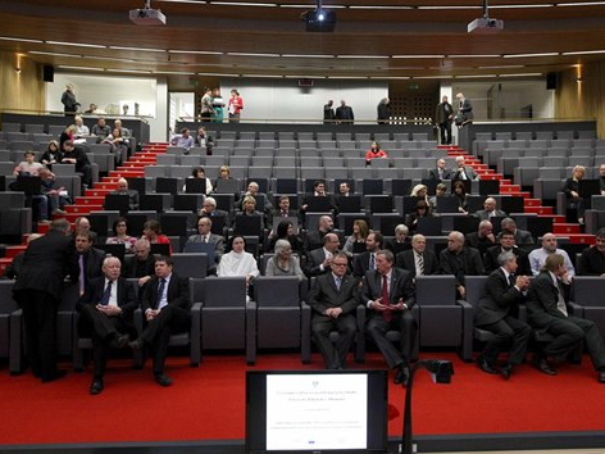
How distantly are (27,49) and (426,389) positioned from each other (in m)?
11.6

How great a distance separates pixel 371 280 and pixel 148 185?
16.4 feet

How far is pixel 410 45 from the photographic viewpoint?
1126 cm

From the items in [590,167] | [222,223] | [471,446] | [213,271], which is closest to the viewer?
[471,446]

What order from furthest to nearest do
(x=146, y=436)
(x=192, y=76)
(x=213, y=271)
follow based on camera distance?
(x=192, y=76) > (x=213, y=271) > (x=146, y=436)

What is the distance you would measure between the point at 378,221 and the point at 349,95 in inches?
368

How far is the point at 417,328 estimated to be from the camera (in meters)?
4.50

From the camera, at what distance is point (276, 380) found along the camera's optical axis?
193 cm

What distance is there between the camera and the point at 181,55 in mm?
12463

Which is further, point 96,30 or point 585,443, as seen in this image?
point 96,30

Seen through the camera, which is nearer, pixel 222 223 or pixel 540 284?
pixel 540 284

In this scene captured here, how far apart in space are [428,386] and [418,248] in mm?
1515

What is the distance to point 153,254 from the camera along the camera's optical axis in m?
5.11

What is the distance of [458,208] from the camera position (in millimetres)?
7463

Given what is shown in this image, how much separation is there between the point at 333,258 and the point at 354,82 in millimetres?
11734

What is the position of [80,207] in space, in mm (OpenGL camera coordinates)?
(-3024, 270, -8200)

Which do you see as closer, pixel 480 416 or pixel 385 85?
pixel 480 416

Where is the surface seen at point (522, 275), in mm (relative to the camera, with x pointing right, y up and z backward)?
(1878, -411, -5066)

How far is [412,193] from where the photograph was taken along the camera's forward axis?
826cm

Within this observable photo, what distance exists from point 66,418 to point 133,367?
1.04 meters

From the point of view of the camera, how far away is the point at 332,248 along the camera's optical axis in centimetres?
544

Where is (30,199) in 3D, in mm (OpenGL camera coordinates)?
(-3370, 341, -7473)

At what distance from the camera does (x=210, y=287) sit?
4.74m
